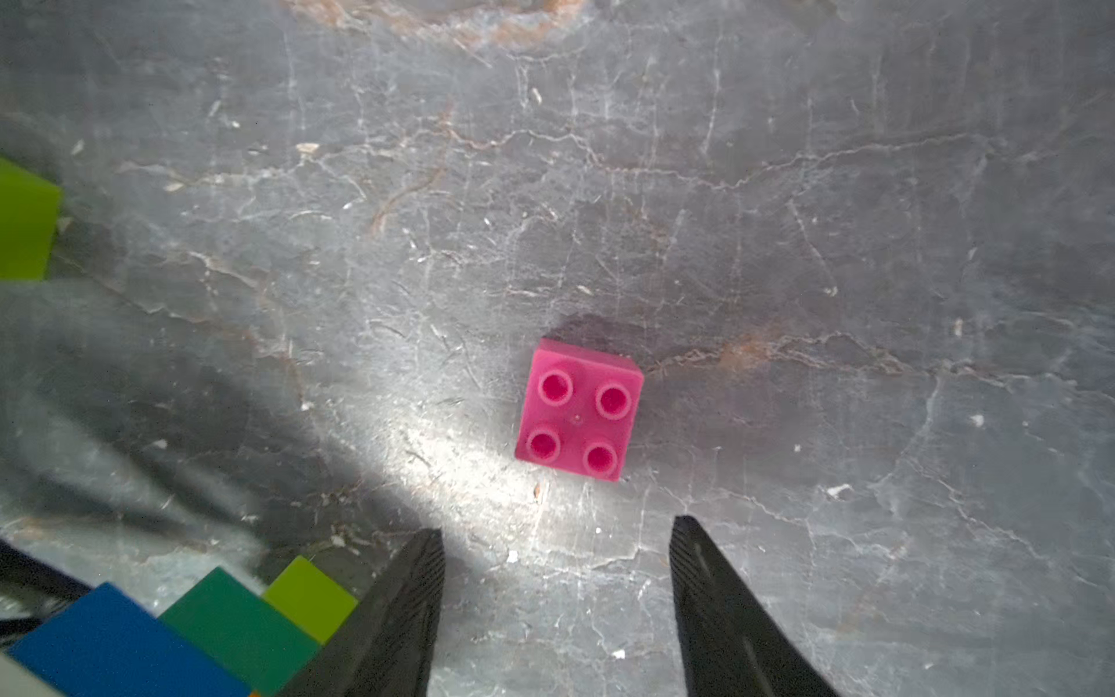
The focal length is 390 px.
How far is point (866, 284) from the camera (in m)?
0.12
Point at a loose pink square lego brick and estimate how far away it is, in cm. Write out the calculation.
Location: (578, 410)
Opposite edges: (525, 397), (634, 423)
Size in pixels = √((634 - 525)² + (423 - 397)²) = 112 px
Actual size ≈ 3.2 cm
Distance = focal length · actual size / size in pixels = 390 · 3.2 / 112 = 11.1 cm
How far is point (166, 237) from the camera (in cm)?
12.9
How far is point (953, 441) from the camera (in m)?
0.13
